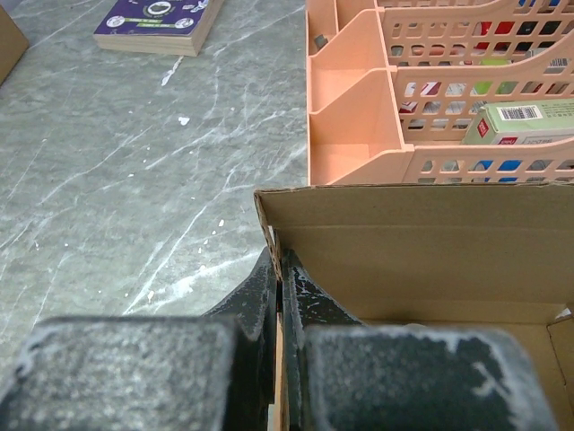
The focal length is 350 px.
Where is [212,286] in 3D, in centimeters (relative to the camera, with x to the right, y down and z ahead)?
(-5.9, 5.5, 28.2)

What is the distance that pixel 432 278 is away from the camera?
0.19m

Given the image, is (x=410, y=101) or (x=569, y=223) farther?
(x=410, y=101)

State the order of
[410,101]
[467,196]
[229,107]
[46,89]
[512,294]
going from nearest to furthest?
[467,196] → [512,294] → [410,101] → [229,107] → [46,89]

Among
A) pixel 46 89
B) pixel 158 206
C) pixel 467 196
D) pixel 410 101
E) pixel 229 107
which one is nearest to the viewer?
pixel 467 196

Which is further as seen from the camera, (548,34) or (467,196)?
(548,34)

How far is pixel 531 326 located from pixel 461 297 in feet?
0.27

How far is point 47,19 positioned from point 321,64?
0.40 meters

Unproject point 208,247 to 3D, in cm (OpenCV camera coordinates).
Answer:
(-6.6, 2.5, 30.0)

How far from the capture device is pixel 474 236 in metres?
0.15

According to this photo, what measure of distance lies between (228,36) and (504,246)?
41.3 cm

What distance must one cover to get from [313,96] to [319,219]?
23.4 cm

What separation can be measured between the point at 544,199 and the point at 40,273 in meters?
0.35

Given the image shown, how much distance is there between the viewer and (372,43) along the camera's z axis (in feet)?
1.06

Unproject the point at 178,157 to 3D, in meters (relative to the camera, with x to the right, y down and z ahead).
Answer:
(-0.107, -0.060, 0.349)

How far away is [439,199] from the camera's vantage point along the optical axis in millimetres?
134

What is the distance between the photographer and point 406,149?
232 millimetres

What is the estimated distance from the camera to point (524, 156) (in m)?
0.24

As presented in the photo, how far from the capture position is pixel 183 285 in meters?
0.28

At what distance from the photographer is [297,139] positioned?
1.164 feet

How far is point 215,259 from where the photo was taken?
0.29m

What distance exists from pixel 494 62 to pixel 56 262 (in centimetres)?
45.0

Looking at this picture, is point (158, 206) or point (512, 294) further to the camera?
point (158, 206)
